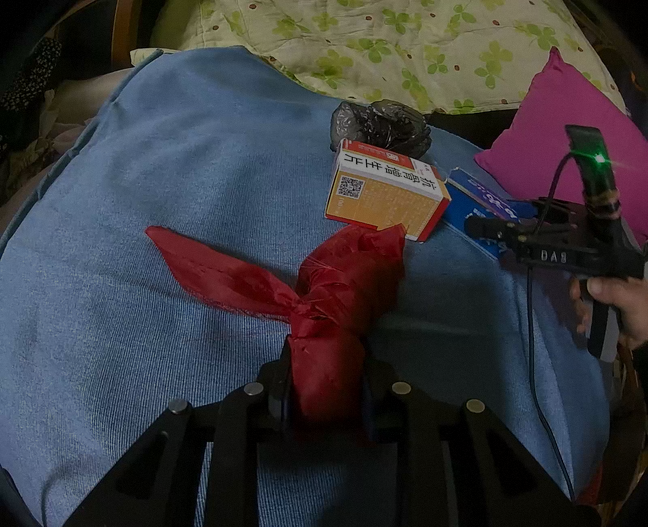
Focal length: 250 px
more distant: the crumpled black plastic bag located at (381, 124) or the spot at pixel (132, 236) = The crumpled black plastic bag located at (381, 124)
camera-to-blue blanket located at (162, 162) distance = 171 millimeters
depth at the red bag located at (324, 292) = 106 millimeters
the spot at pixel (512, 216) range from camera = 186 millimeters
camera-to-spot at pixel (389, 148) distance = 202 millimeters
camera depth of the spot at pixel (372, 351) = 122 millimeters
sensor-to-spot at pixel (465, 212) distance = 191 millimeters
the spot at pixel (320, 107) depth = 314 millimeters
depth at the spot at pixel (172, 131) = 207 millimeters
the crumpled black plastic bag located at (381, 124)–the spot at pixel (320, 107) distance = 176 millimeters
